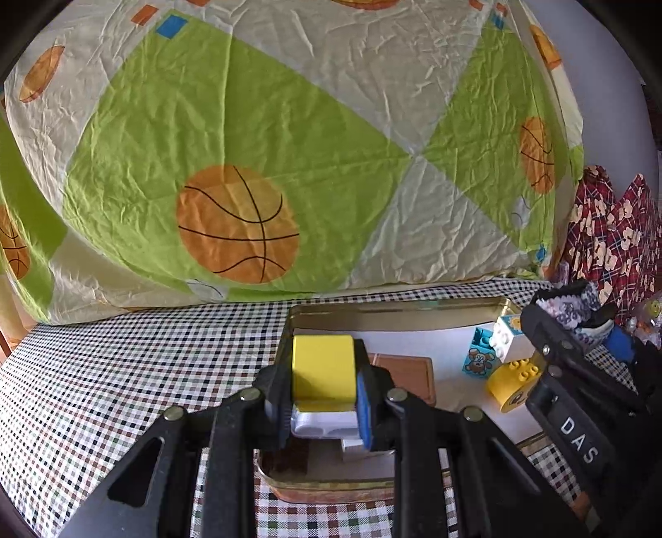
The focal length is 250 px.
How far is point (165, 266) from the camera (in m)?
0.301
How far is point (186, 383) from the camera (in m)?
0.233
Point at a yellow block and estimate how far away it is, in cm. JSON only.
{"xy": [322, 361], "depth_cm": 9.5}
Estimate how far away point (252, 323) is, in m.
0.331
